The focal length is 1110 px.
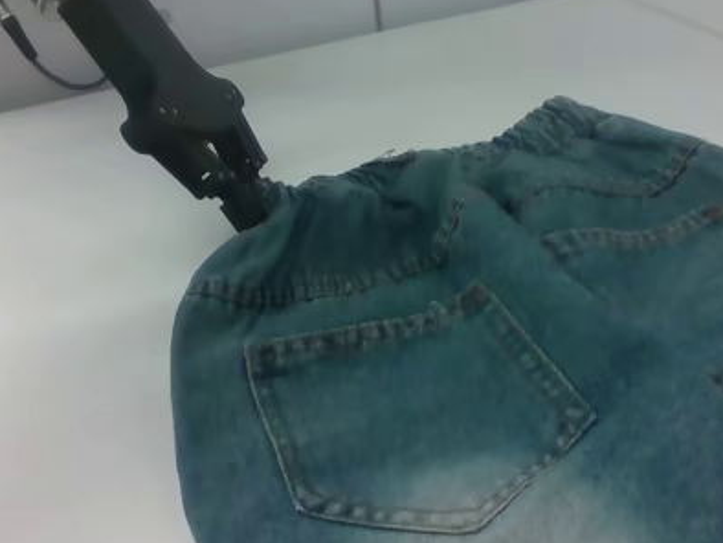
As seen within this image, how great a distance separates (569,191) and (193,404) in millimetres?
243

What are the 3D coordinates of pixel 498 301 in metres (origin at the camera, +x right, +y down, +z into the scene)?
(0.064, 0.014, 0.518)

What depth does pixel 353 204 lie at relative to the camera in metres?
0.592

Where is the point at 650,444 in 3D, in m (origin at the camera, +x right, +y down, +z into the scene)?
(0.108, 0.065, 0.420)

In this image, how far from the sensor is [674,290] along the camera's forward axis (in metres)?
0.511

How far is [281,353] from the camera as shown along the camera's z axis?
0.511m

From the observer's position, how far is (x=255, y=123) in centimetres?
77.2

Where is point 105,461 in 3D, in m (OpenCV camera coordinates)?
(-0.105, 0.078, 0.461)

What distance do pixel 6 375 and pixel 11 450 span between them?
0.063m

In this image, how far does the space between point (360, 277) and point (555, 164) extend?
150 mm

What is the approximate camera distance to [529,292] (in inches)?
20.26

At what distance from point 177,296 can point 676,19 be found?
48.4 centimetres

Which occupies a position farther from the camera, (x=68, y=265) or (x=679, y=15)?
(x=679, y=15)

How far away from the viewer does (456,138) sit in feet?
2.297

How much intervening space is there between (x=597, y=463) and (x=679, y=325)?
0.315ft

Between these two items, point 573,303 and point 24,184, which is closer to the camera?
point 573,303

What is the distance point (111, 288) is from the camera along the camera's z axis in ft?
1.933

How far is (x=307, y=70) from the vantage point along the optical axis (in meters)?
0.858

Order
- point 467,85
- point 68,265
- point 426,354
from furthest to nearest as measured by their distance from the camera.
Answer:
point 467,85 → point 68,265 → point 426,354

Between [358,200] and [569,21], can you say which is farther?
[569,21]

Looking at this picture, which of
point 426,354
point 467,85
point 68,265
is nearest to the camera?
point 426,354

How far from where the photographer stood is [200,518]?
42.3 cm

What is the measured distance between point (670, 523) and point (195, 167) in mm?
301
